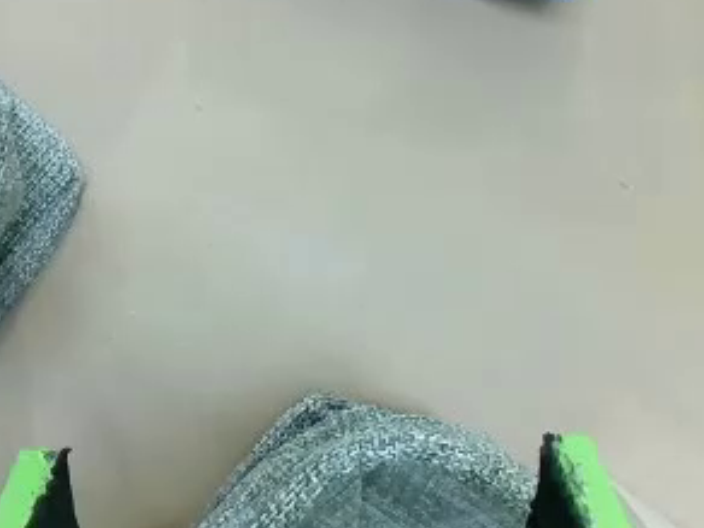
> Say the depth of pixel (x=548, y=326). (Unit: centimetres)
About 28.6 cm from the camera.
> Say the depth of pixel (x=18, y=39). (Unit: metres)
Roughly 0.257 m from the viewpoint.
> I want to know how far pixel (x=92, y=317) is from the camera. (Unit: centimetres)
I'd estimate 25.5 cm.
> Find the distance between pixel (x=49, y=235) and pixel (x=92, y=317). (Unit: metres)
0.028 m or so.
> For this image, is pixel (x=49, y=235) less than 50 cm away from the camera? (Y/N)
Y
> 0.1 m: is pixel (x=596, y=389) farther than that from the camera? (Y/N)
Y
